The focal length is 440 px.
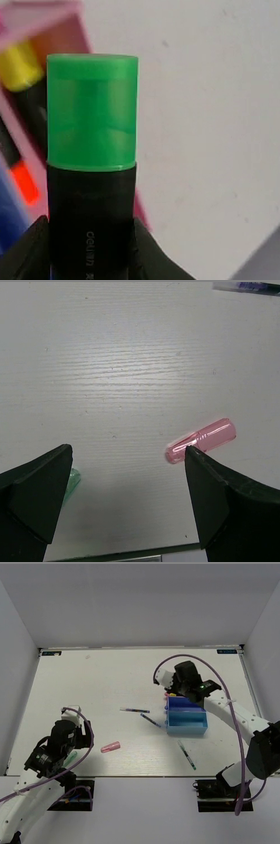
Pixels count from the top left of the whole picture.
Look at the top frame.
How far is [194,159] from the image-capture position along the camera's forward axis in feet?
1.439

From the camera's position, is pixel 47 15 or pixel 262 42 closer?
pixel 47 15

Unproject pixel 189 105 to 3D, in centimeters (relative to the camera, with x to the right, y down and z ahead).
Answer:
(4.5, -3.1, 41.3)

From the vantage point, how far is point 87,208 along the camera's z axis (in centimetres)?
12.8

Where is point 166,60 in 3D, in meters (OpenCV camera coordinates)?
(0.022, -0.066, 0.379)

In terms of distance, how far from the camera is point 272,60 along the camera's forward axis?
0.487 m

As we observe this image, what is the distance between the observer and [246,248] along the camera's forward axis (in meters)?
0.560

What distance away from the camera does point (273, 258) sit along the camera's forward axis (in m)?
0.626

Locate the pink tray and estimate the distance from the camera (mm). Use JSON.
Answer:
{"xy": [42, 18], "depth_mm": 212}

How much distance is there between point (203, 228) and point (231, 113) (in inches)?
5.05

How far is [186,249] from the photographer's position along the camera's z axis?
0.471 meters

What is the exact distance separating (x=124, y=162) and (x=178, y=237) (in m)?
0.341

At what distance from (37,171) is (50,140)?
0.621 feet

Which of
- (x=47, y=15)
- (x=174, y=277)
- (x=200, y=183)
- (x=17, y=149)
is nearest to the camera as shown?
(x=174, y=277)

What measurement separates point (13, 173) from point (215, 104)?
0.738ft

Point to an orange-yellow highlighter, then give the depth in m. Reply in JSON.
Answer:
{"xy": [18, 66], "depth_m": 0.266}

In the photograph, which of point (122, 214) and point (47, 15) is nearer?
point (122, 214)

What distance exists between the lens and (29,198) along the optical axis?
0.307 metres

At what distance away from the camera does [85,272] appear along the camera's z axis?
0.433ft
